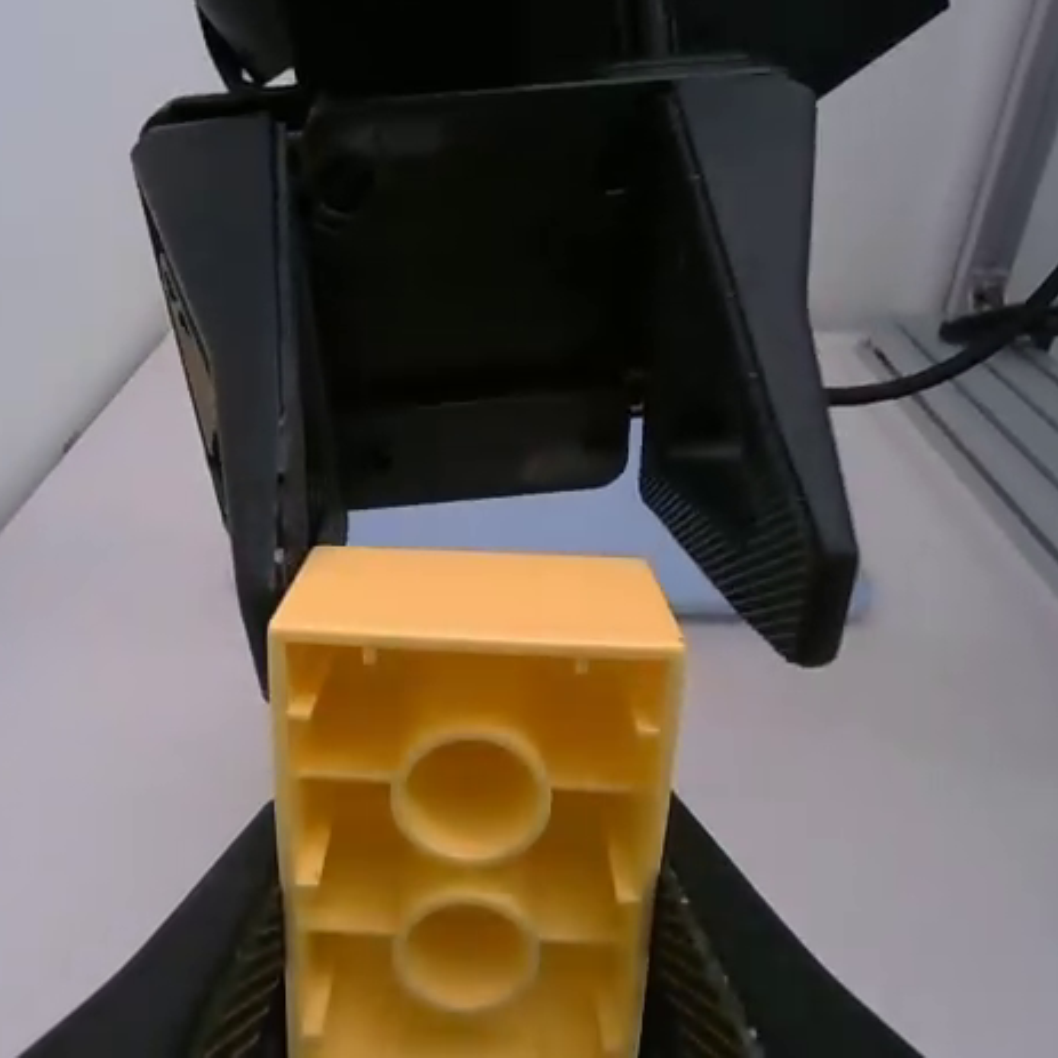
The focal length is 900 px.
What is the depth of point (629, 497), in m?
0.612
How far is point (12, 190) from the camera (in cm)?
61.9
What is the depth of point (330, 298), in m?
0.141
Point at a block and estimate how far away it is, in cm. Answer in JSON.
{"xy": [478, 702], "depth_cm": 7.4}
